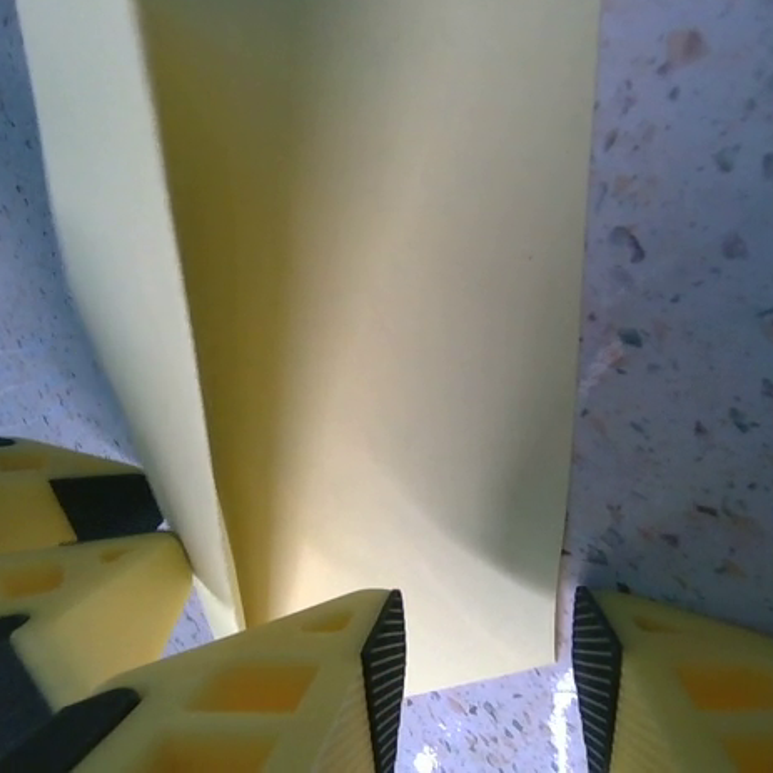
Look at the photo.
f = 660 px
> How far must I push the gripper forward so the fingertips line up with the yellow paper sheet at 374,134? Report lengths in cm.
Estimated 2.7 cm.
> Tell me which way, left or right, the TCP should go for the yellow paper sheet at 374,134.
Confirmed: left.
